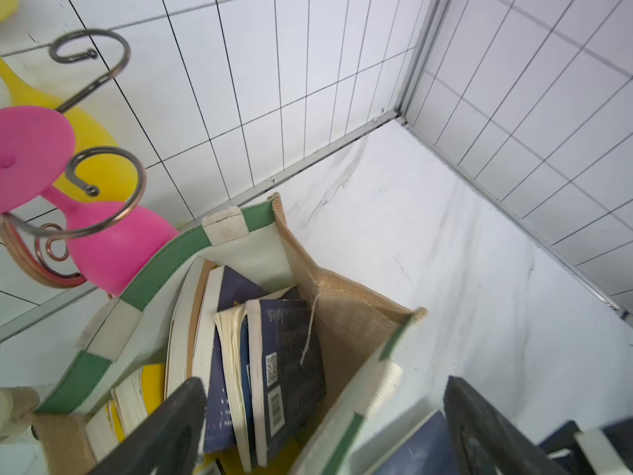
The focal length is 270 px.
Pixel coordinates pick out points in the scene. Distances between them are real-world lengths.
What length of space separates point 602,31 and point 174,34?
58.9cm

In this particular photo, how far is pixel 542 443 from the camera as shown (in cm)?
28.7

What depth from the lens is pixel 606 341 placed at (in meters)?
0.47

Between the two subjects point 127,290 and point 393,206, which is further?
point 393,206

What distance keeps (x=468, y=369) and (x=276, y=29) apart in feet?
1.82

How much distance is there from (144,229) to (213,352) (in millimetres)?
113

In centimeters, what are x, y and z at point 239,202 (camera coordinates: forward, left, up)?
(53.3, 15.2, 6.5)

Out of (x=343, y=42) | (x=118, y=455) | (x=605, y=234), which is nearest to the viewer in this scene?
(x=118, y=455)

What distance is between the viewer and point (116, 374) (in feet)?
0.69

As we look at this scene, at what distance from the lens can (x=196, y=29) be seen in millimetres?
305

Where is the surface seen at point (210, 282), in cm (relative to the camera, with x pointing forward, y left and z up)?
(24.9, 9.8, -4.0)

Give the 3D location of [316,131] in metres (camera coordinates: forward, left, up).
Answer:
(0.563, -0.002, 0.210)

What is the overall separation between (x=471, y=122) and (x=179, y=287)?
0.66m

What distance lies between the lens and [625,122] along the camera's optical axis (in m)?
0.41

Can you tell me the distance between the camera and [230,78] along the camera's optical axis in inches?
14.50

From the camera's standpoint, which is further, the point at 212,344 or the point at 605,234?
the point at 605,234

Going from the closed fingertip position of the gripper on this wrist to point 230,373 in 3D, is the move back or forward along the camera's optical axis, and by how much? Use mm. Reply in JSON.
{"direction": "forward", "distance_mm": 131}

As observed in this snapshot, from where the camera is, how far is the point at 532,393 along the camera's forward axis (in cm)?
41.8

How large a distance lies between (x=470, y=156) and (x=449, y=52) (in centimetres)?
22.0

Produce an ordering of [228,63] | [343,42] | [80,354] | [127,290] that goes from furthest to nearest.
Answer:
[343,42]
[228,63]
[127,290]
[80,354]

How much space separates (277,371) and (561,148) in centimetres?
61.4

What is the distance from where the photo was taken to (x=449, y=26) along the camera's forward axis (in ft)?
1.79

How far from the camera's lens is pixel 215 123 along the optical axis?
1.316 ft

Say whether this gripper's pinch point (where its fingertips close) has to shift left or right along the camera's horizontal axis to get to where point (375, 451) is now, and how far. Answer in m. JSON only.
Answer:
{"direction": "right", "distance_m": 0.079}

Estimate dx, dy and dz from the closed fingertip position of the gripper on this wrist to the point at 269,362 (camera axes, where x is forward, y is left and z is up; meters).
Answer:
(0.154, 0.045, -0.059)

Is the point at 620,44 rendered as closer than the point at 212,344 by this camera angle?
No

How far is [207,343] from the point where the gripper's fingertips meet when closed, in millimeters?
162
